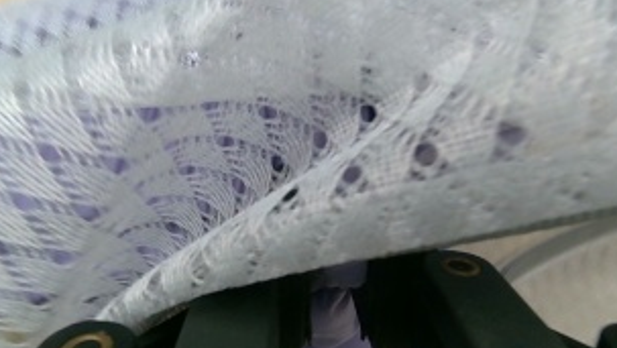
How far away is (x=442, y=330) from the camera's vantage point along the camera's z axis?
0.219ft

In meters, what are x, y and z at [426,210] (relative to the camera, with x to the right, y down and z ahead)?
(0.018, 0.006, 0.069)

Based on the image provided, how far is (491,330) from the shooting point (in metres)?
0.060

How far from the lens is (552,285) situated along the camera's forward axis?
15.8 centimetres

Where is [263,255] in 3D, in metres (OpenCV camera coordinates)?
(-0.007, 0.013, 0.069)

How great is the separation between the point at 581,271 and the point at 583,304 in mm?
13

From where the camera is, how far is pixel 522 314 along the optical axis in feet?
0.207

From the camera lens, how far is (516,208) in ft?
0.230

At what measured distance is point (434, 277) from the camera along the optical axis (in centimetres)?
7.3

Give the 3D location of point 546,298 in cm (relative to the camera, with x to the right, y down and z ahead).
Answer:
(8.4, 4.4, 15.6)

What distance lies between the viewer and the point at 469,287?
0.230ft

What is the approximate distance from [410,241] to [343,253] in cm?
1.1

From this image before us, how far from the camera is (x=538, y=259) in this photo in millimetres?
164

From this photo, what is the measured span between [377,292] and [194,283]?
0.034m

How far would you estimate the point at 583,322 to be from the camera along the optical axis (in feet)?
0.493

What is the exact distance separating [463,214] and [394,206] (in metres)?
0.011

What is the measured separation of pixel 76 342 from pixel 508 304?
2.47 inches
